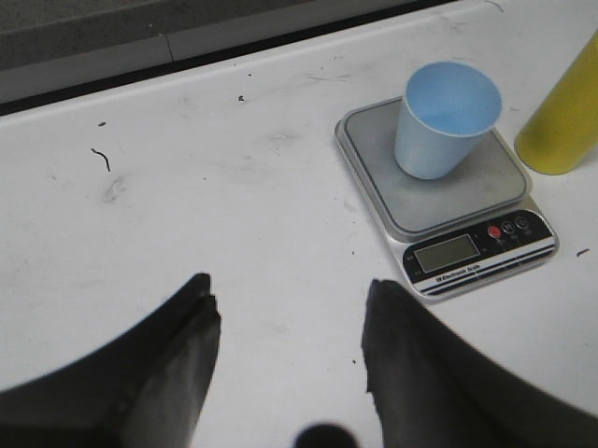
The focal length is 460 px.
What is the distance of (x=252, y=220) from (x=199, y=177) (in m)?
0.072

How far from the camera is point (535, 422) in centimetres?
6.3

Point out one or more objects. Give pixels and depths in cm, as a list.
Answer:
- bottle (566, 118): 41.1 cm
- scale (448, 192): 41.2 cm
- cup (444, 121): 39.7 cm

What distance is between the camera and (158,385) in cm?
7.7

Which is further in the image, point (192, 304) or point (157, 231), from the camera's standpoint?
point (157, 231)

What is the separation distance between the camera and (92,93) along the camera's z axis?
0.502 metres

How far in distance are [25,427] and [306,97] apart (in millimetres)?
480

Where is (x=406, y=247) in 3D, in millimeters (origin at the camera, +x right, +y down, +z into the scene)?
(94, 39, 402)

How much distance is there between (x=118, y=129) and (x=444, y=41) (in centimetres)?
39.2

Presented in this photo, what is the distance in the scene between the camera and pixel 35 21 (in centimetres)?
41.5

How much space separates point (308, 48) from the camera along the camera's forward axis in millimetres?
547

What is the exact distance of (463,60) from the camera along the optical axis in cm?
54.7

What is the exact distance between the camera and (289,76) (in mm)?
524

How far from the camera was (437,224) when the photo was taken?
39.8 centimetres

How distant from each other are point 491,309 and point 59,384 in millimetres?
393

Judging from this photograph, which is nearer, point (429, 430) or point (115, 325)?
point (429, 430)

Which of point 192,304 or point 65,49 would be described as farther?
point 65,49

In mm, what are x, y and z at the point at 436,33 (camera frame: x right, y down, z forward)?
(168, -209, 567)
